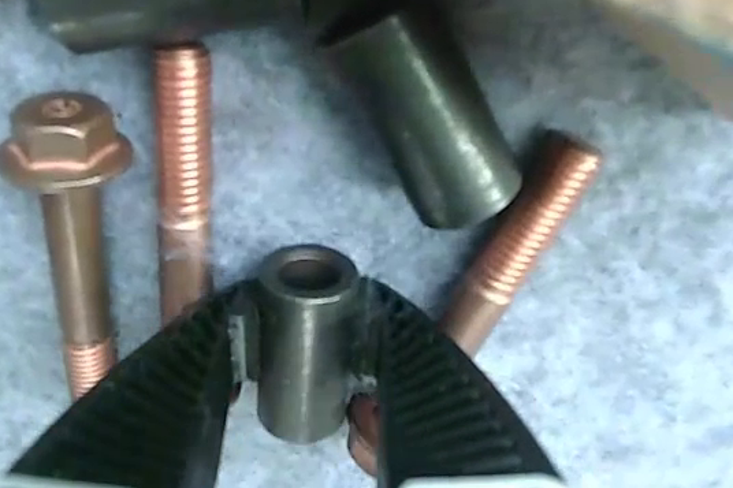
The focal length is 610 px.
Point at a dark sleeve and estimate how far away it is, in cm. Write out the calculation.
Position in the image: (302, 369)
Edges: (303, 245), (303, 443)
Size in pixels = 443 − 245 = 198 px
Physical size ≈ 3.7 cm
Distance from the camera = focal length × physical size / size in pixels = 610 × 3.7 / 198 = 11.4 cm
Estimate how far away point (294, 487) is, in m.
0.148
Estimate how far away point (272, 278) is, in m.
0.105
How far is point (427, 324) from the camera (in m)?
0.106
